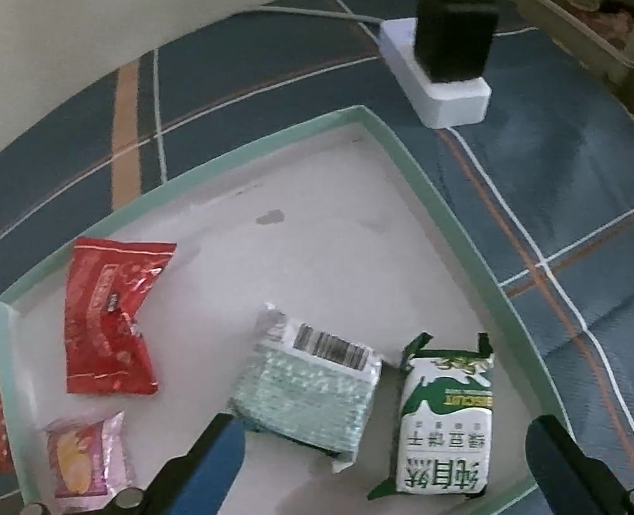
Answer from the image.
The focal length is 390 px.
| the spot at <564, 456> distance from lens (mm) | 68 |
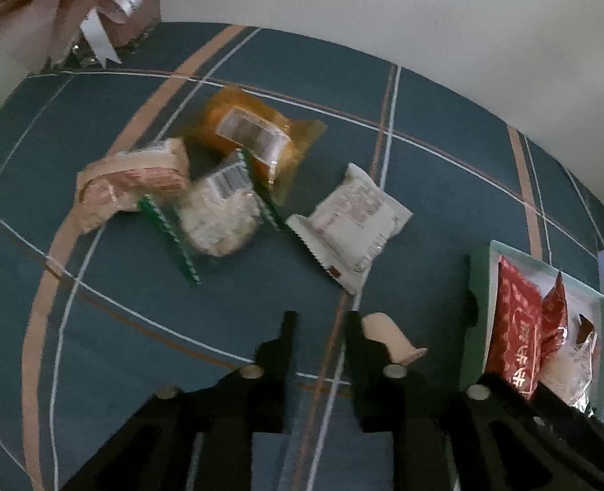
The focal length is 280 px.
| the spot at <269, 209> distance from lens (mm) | 188 |
